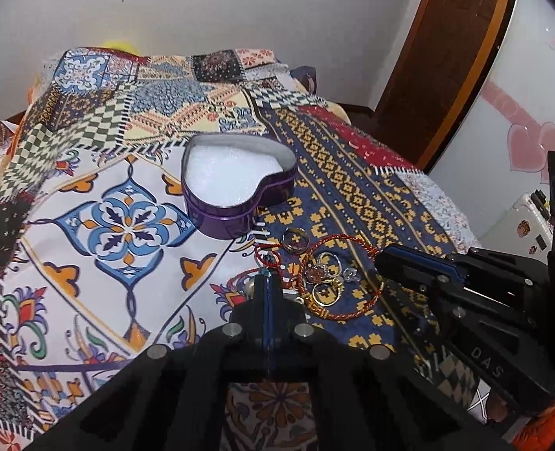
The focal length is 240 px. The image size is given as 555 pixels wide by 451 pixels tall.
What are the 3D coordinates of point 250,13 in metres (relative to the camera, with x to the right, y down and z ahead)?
(-0.139, -1.210, 0.983)

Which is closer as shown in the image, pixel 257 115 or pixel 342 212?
pixel 342 212

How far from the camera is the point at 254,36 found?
3.677 feet

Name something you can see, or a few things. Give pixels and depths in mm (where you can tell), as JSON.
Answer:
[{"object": "red cord", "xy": [268, 260]}, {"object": "purple heart tin", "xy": [239, 188], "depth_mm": 180}]

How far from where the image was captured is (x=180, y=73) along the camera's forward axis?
55.7cm

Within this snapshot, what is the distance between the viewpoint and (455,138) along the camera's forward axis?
877 mm

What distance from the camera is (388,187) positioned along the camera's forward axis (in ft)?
0.813

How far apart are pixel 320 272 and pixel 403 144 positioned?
196.6 centimetres

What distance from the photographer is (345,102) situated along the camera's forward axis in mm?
1862

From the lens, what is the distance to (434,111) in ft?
4.508

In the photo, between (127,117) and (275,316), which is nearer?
(275,316)

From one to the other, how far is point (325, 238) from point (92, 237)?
176 mm

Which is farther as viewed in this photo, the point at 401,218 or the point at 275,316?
the point at 401,218

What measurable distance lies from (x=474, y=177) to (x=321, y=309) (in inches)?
44.30

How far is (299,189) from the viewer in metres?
0.226

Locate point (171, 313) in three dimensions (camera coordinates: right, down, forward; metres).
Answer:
(-0.057, 0.048, 0.116)

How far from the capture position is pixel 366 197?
0.755ft

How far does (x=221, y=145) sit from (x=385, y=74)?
218.2cm
